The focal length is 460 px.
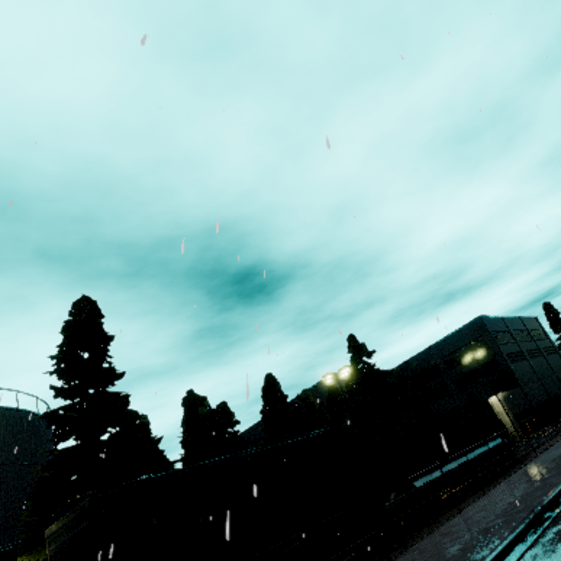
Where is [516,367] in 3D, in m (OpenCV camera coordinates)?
(31.38, 11.37, 58.46)

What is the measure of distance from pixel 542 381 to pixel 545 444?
1372 inches

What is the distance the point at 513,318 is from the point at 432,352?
15945mm

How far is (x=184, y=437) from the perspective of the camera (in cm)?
4777

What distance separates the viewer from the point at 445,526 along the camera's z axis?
58.1ft

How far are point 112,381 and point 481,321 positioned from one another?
47825 mm

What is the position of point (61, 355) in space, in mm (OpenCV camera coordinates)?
(-11119, 3809, 26168)

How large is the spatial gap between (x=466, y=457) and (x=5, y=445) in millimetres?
24698

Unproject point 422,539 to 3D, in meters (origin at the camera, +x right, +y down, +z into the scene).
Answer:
(5.79, 10.24, 18.60)

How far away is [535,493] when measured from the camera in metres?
15.5

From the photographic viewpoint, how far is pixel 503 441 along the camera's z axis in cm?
2774

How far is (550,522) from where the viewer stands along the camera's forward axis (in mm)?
11977

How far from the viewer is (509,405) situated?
2005 inches

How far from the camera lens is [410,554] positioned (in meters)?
15.7

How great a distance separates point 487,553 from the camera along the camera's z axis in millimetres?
11058

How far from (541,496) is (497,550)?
16.7 ft

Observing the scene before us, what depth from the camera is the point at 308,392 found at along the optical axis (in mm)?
56442
